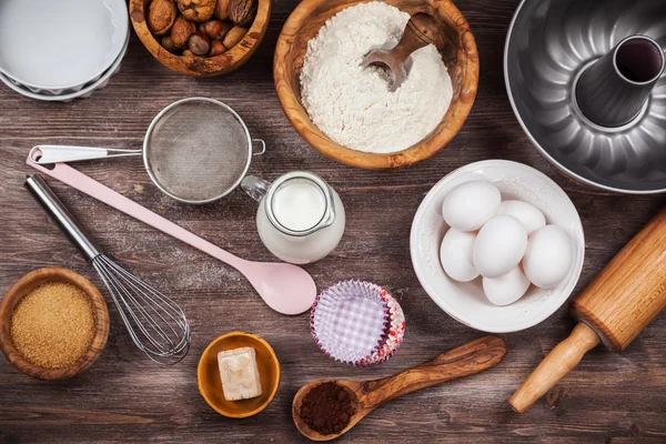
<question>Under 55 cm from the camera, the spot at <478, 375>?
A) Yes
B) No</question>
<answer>B</answer>
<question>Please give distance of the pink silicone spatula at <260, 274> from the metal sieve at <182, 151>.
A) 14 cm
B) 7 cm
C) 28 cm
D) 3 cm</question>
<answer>A</answer>
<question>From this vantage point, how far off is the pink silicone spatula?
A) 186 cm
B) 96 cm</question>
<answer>B</answer>
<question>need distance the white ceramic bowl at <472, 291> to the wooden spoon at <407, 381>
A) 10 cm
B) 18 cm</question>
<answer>A</answer>
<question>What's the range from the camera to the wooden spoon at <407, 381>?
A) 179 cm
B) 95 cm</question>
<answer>B</answer>
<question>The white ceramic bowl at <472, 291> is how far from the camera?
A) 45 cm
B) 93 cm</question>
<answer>B</answer>
